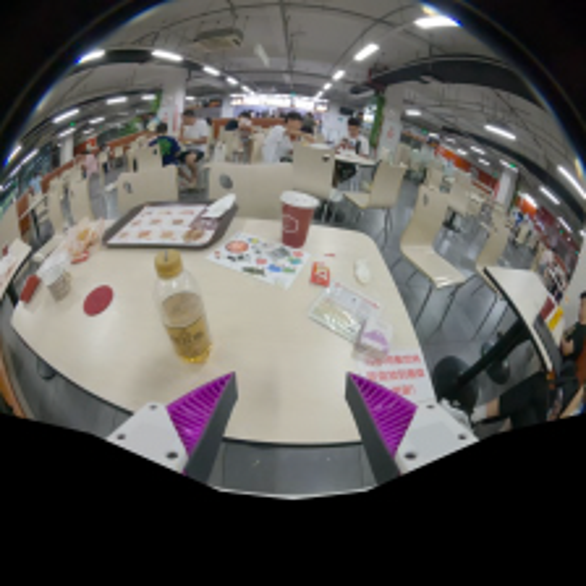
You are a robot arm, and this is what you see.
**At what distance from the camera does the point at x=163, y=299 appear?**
21.7 centimeters.

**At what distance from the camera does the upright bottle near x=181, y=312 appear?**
23.6 centimeters.

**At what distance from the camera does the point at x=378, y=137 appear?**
500.7 centimeters.

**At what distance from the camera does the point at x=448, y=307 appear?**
135.5 centimeters.

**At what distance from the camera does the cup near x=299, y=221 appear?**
51.7 centimeters.

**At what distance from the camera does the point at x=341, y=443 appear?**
25.4 centimeters.

